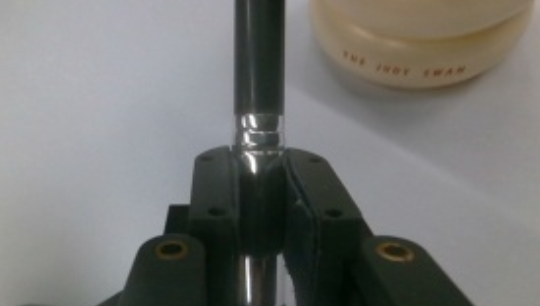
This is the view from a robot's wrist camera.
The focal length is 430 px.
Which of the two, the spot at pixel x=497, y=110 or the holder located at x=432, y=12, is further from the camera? the spot at pixel x=497, y=110
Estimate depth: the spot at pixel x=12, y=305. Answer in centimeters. about 18.3cm
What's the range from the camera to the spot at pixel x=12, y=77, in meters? about 0.258m
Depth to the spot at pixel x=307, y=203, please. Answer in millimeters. about 81mm
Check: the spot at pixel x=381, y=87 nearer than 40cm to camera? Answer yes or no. yes
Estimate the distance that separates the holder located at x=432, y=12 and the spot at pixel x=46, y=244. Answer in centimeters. about 19.9cm
